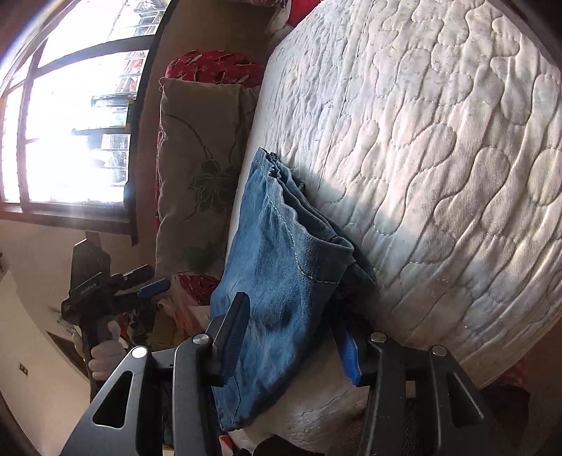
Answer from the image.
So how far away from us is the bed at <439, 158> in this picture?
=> 6 centimeters
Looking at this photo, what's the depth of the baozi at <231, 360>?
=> not found
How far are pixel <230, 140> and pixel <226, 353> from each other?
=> 54 centimeters
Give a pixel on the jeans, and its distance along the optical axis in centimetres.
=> <281, 281>, 13 centimeters
